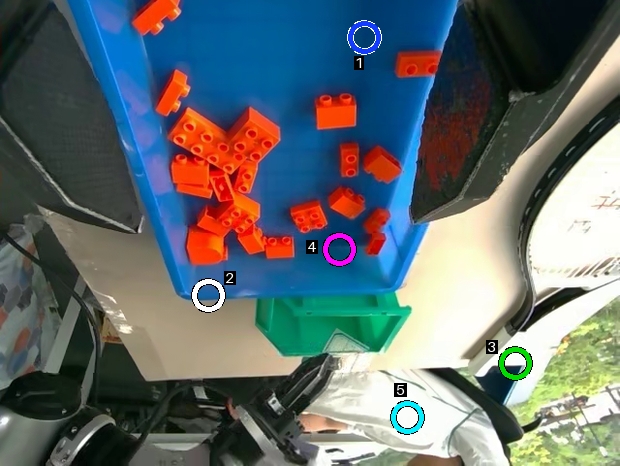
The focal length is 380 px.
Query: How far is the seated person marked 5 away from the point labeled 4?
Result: 650 mm
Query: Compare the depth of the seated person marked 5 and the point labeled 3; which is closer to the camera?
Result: the point labeled 3
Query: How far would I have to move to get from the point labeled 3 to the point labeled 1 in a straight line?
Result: 696 mm
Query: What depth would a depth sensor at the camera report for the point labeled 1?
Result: 251 mm
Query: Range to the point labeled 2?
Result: 365 mm
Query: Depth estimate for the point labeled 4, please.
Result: 409 mm
